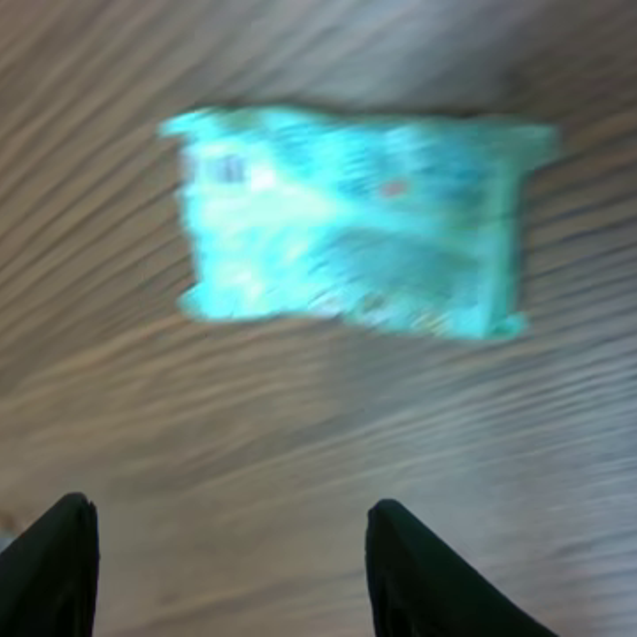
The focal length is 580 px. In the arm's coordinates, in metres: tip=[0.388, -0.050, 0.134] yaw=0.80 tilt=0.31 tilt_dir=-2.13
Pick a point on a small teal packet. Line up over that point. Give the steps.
Small teal packet: pixel (351, 211)
Going straight down, the gripper lands at: (350, 266)
Offset right in the image ≈ -0.002 m
Offset up in the image ≈ 0.019 m
Image right, in the arm's axes = (cos(yaw), sin(yaw)) = (cos(0.80), sin(0.80)) = (0.697, 0.717)
Image up, in the arm's axes = (-sin(yaw), cos(yaw)) = (-0.717, 0.697)
Move = offset right × image right + offset up × image up = -0.002 × (0.697, 0.717) + 0.019 × (-0.717, 0.697) = (-0.015, 0.012) m
New position = tip + move = (0.388, -0.050) + (-0.015, 0.012) = (0.373, -0.038) m
Length of the move = √((-0.015)² + 0.012²) = 0.019 m
Lined up already (within 0.02 m)? 0.019 < 0.02, so yes
